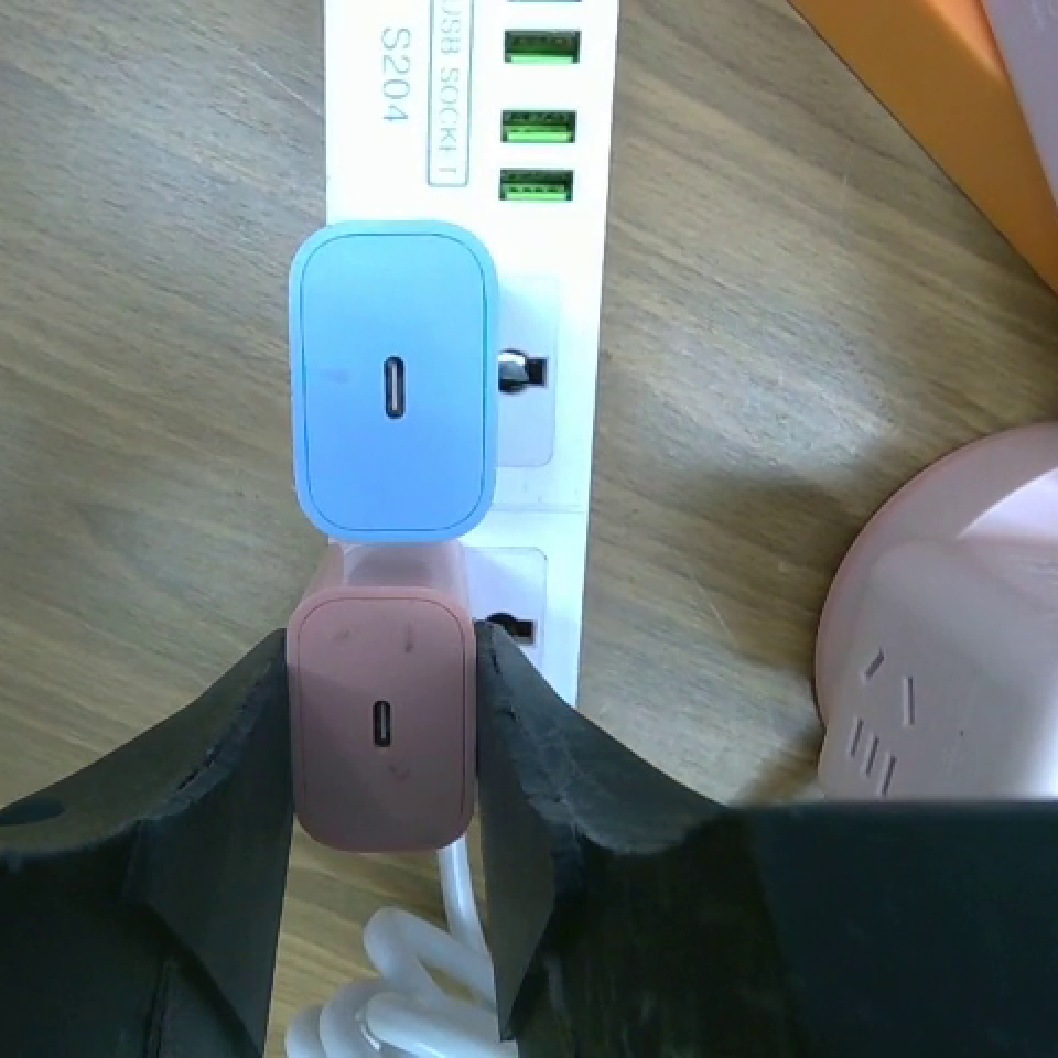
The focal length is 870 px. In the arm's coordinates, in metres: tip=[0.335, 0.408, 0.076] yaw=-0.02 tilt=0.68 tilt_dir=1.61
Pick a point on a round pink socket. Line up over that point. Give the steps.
Round pink socket: at (988, 616)
Where the gripper would land: (387, 647)
Error right in the picture ≈ 0.090 m
Error up in the picture ≈ 0.011 m
Picture right, in the arm's axes = (cos(yaw), sin(yaw)) = (cos(-0.02), sin(-0.02)) = (1.000, -0.020)
Picture up, in the arm's axes = (-sin(yaw), cos(yaw)) = (0.020, 1.000)
Move = error right × picture right + error up × picture up = 0.090 × (1.000, -0.020) + 0.011 × (0.020, 1.000) = (0.090, 0.009) m
Goal = tip + move = (0.335, 0.408) + (0.090, 0.009) = (0.425, 0.417) m
Distance to move = √(0.090² + 0.009²) = 0.090 m
Lined up before the move (within 0.02 m)? 0.090 ≥ 0.02, so no
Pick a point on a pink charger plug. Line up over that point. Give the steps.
Pink charger plug: at (382, 739)
Where the gripper would land: (387, 647)
Error right in the picture ≈ 0.001 m
Error up in the picture ≈ -0.006 m
Picture right, in the arm's axes = (cos(yaw), sin(yaw)) = (cos(-0.02), sin(-0.02)) = (1.000, -0.020)
Picture up, in the arm's axes = (-sin(yaw), cos(yaw)) = (0.020, 1.000)
Move = error right × picture right + error up × picture up = 0.001 × (1.000, -0.020) + (-0.006) × (0.020, 1.000) = (0.001, -0.006) m
Goal = tip + move = (0.335, 0.408) + (0.001, -0.006) = (0.336, 0.402) m
Distance to move = √(0.001² + (-0.006)²) = 0.006 m
Lined up before the move (within 0.02 m)? 0.006 < 0.02, so yes
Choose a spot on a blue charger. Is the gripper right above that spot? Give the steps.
Blue charger: at (393, 408)
Where the gripper would land: (387, 647)
Error right in the picture ≈ 0.004 m
Error up in the picture ≈ 0.042 m
Picture right, in the arm's axes = (cos(yaw), sin(yaw)) = (cos(-0.02), sin(-0.02)) = (1.000, -0.020)
Picture up, in the arm's axes = (-sin(yaw), cos(yaw)) = (0.020, 1.000)
Move = error right × picture right + error up × picture up = 0.004 × (1.000, -0.020) + 0.042 × (0.020, 1.000) = (0.005, 0.042) m
Goal = tip + move = (0.335, 0.408) + (0.005, 0.042) = (0.340, 0.450) m
Distance to move = √(0.005² + 0.042²) = 0.042 m
Lined up (within 0.02 m)? 0.042 ≥ 0.02, so no
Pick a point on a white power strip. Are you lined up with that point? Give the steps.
White power strip: at (558, 287)
Where the gripper would land: (387, 647)
Error right in the picture ≈ 0.029 m
Error up in the picture ≈ 0.061 m
Picture right, in the arm's axes = (cos(yaw), sin(yaw)) = (cos(-0.02), sin(-0.02)) = (1.000, -0.020)
Picture up, in the arm's axes = (-sin(yaw), cos(yaw)) = (0.020, 1.000)
Move = error right × picture right + error up × picture up = 0.029 × (1.000, -0.020) + 0.061 × (0.020, 1.000) = (0.030, 0.060) m
Goal = tip + move = (0.335, 0.408) + (0.030, 0.060) = (0.365, 0.468) m
Distance to move = √(0.030² + 0.060²) = 0.067 m
Lined up (within 0.02 m)? 0.067 ≥ 0.02, so no
